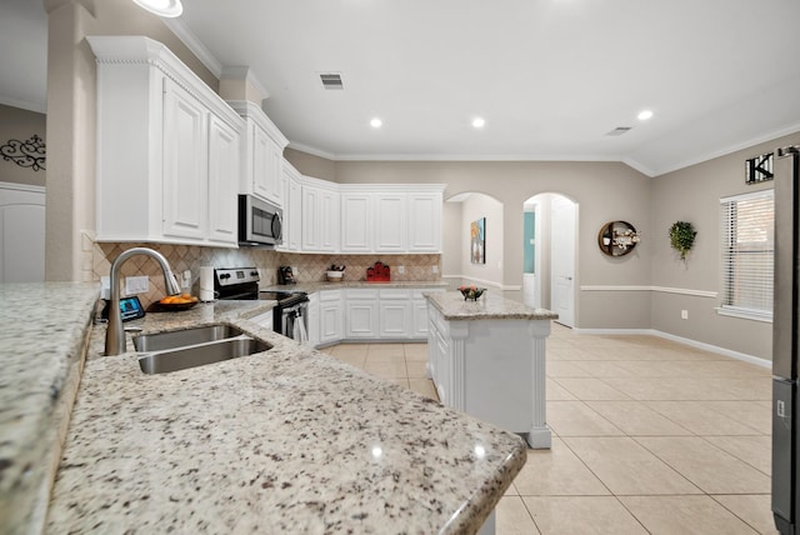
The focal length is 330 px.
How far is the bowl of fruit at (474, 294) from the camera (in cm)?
272.5
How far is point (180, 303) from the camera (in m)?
2.092
